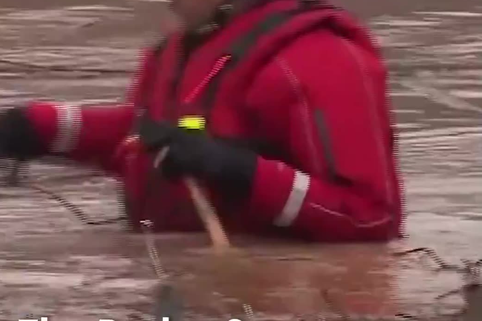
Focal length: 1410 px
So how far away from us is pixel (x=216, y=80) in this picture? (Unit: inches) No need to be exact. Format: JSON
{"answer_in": 105}
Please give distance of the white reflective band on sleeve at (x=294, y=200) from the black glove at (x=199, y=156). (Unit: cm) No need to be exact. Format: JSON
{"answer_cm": 22}
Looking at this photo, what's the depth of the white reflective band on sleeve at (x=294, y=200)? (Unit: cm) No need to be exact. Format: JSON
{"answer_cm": 255}
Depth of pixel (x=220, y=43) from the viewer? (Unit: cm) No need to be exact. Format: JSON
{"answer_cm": 274}
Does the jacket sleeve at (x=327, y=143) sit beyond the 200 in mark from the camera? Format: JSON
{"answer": false}
